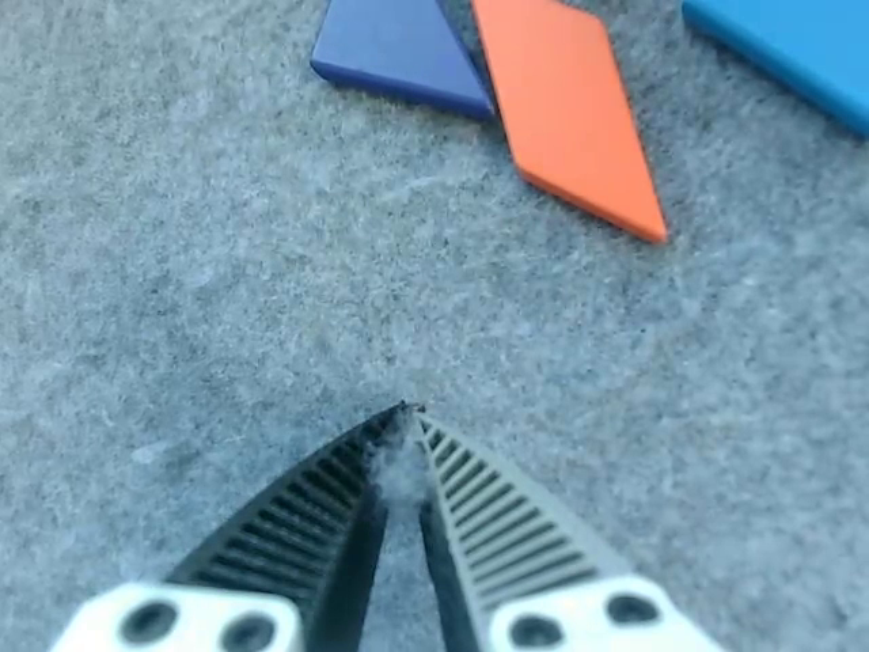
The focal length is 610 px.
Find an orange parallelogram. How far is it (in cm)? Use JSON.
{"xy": [562, 101], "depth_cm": 12.8}
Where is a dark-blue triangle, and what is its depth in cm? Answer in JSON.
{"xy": [397, 48], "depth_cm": 13.9}
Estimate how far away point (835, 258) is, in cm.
12.0
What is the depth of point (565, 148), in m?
0.13
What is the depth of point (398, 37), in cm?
13.9
